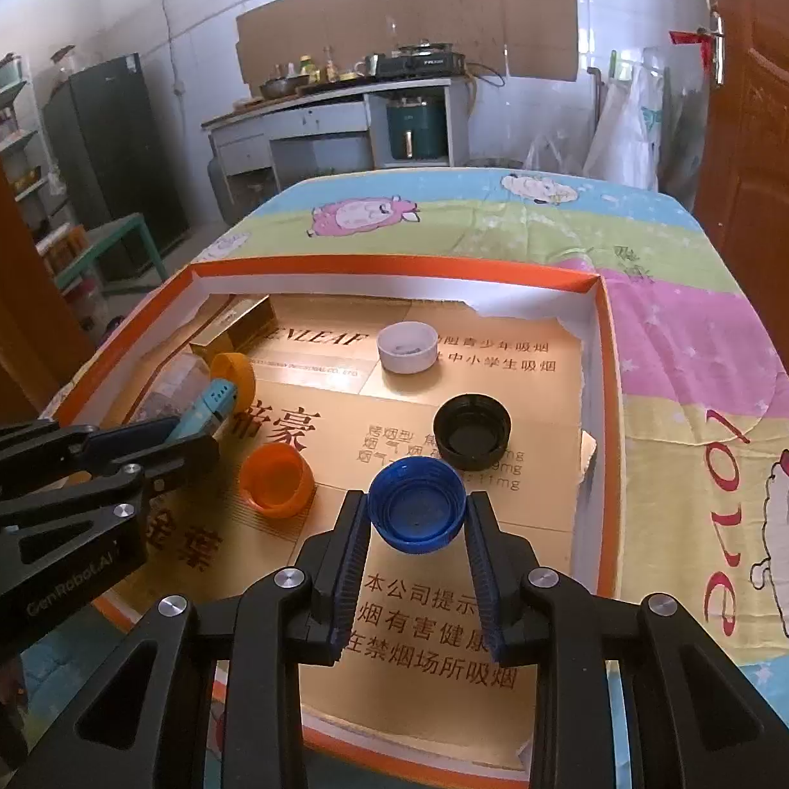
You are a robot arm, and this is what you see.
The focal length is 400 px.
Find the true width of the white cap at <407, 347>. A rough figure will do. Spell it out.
three centimetres

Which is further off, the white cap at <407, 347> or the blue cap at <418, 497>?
the white cap

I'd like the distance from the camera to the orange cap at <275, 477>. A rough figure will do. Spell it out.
fifteen centimetres

